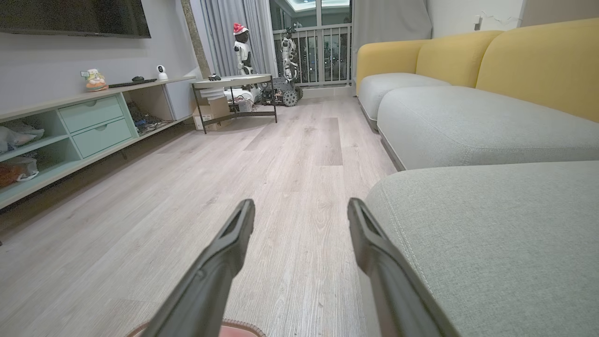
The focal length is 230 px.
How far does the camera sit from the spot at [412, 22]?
Around 306 cm.

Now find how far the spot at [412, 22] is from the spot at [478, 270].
The distance is about 370 cm.

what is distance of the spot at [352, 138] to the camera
That's 181 cm.

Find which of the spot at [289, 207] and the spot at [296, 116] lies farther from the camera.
The spot at [296, 116] is further.

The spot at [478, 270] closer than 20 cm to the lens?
No.

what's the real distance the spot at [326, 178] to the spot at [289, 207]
31 cm

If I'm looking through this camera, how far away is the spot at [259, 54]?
Estimated at 364 cm.

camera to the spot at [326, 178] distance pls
Estimated at 127 cm.

